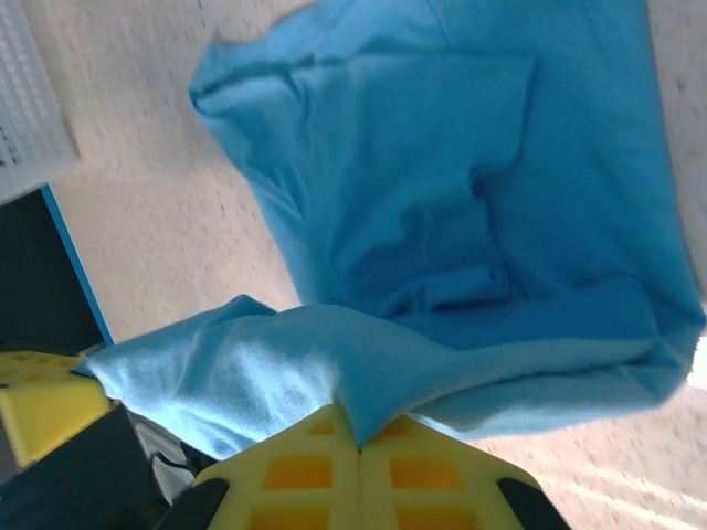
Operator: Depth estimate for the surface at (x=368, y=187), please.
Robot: roughly 24.4 centimetres
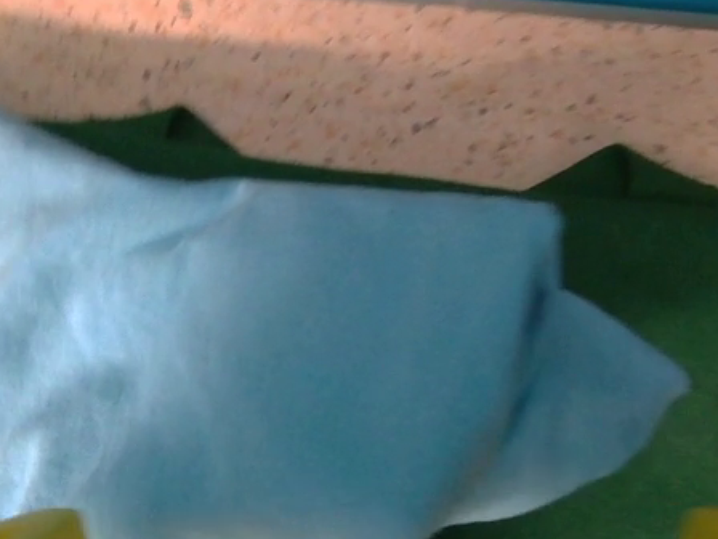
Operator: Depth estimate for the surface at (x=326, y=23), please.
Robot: roughly 21.5 centimetres
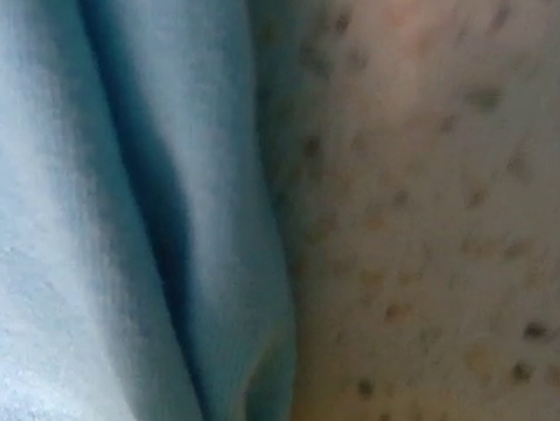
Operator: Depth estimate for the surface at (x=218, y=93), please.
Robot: roughly 6.6 centimetres
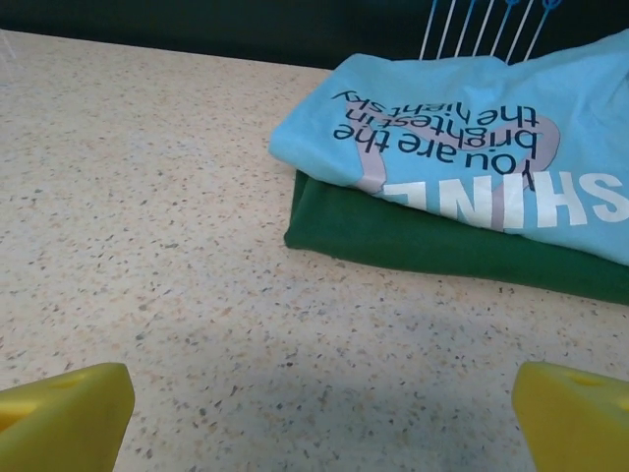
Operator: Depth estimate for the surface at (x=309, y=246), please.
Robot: roughly 21.8 centimetres
